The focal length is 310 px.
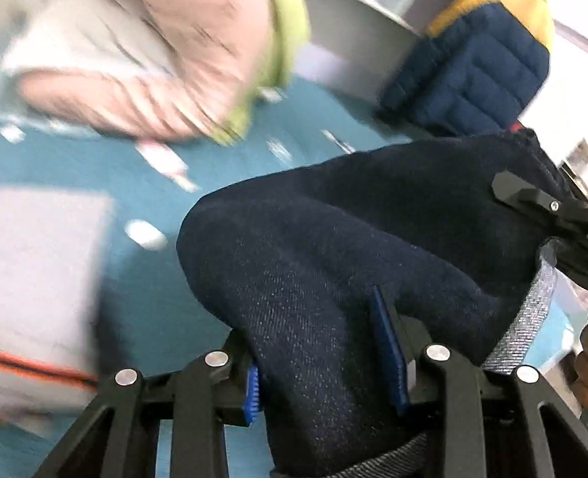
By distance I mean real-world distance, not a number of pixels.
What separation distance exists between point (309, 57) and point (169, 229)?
3.005 ft

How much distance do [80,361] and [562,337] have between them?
1197 millimetres

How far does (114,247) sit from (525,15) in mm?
1301

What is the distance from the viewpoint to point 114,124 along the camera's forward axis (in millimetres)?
446

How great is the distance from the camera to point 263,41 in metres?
0.493

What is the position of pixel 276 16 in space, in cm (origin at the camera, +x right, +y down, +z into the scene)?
(-4.7, -44.2, 49.8)

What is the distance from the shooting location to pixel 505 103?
0.859m

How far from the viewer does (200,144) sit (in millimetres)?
580

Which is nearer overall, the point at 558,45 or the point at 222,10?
the point at 222,10

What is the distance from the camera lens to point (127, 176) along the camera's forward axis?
0.451 m

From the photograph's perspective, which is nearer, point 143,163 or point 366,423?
point 366,423

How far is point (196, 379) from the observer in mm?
72

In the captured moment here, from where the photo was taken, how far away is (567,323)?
762mm

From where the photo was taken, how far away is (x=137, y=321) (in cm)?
32.4

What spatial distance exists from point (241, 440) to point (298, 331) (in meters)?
0.275

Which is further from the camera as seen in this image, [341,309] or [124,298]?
[124,298]

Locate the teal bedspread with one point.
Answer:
[50, 147]

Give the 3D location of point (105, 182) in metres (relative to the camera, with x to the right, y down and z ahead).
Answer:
(-0.305, -0.085, 0.423)
